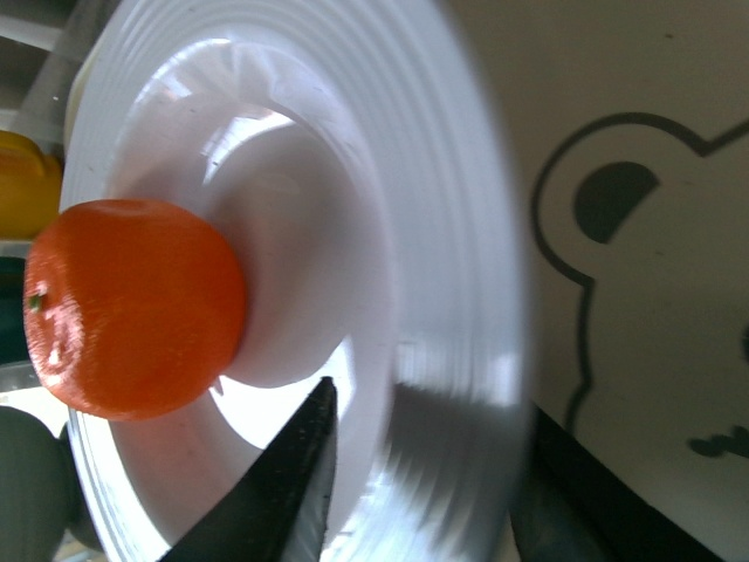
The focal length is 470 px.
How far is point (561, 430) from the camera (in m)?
0.081
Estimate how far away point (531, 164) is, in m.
0.104
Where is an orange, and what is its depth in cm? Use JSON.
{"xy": [136, 287], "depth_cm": 13.0}
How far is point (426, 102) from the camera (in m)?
0.088
